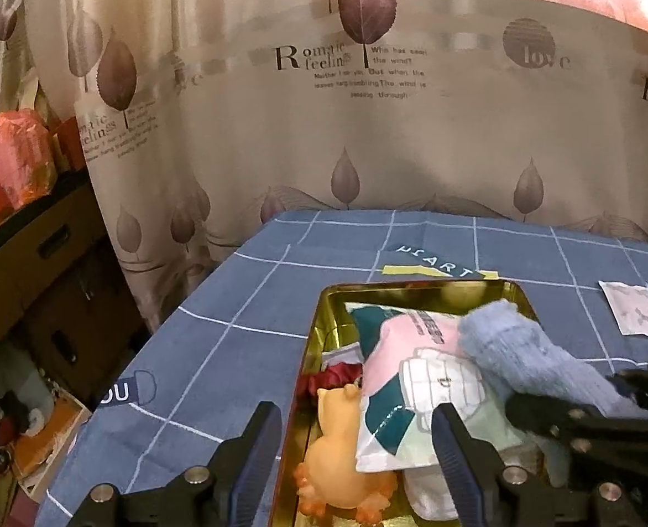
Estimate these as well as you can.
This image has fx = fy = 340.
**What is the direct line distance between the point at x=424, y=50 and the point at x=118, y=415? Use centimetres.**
~54.6 centimetres

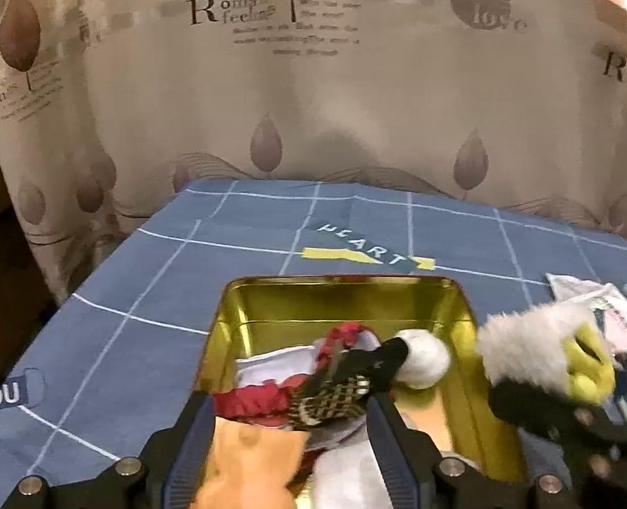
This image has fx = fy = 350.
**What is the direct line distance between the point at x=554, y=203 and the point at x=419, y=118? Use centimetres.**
~24.3 centimetres

